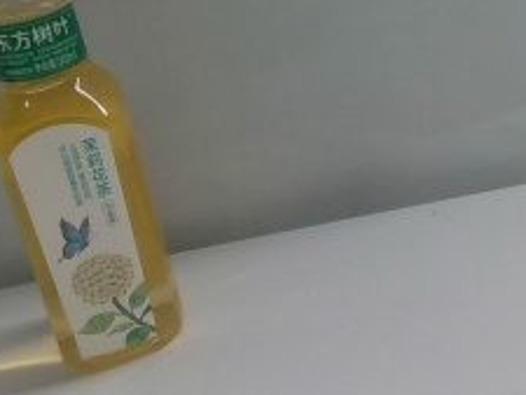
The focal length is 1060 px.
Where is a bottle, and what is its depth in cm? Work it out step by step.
Location: (59, 118)
Endpoints: (0, 171), (132, 130)
Size in the image = √((132 − 0)² + (171 − 130)²) = 138 px
Physical size ≈ 6.2 cm
Depth = focal length × physical size / size in the image = 1060 × 6.2 / 138 = 47.6 cm
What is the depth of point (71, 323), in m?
0.514
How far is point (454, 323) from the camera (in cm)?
51.2
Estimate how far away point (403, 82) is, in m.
0.626
